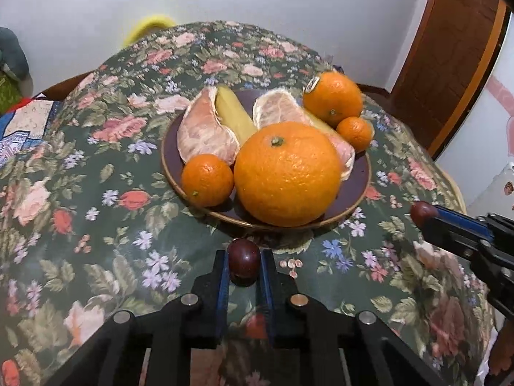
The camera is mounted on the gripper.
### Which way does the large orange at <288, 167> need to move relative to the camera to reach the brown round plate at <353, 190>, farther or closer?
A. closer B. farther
B.

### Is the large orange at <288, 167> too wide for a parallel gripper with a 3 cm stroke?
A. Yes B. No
A.

